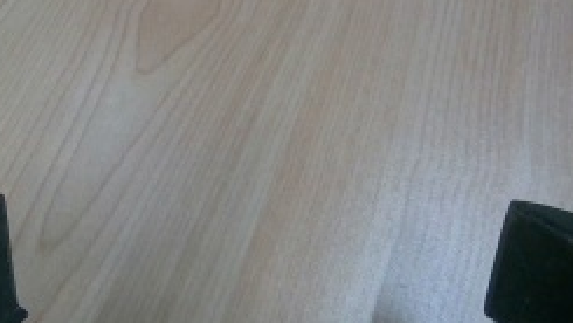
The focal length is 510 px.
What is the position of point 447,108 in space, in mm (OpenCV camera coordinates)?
(43, -14, 149)

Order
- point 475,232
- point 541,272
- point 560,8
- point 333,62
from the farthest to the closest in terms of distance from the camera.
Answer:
point 560,8 → point 333,62 → point 475,232 → point 541,272

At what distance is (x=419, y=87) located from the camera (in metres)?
0.15

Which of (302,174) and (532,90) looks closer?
(302,174)

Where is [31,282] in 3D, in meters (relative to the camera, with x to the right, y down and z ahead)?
(-0.059, 0.028, 0.108)

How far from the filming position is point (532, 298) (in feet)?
0.28

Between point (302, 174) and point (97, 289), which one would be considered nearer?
point (97, 289)

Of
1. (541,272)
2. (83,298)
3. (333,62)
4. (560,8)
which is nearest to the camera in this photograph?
(541,272)

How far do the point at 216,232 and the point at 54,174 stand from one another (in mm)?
45

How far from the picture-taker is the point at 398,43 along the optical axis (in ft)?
0.53

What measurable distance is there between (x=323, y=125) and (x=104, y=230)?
65mm

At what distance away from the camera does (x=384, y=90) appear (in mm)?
151

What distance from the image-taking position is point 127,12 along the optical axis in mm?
157

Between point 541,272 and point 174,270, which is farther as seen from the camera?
point 174,270

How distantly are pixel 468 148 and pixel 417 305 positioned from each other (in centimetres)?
4.7

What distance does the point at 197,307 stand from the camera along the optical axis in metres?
0.11

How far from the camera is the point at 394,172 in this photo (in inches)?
5.35

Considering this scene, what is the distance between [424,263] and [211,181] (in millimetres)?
54

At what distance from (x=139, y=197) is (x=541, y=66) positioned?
0.12 metres

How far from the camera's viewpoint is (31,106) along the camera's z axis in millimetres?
134

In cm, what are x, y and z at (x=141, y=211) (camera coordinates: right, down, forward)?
(-3.6, 1.2, 12.1)

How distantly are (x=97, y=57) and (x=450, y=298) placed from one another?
0.12 metres

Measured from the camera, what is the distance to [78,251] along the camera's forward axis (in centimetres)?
11.4
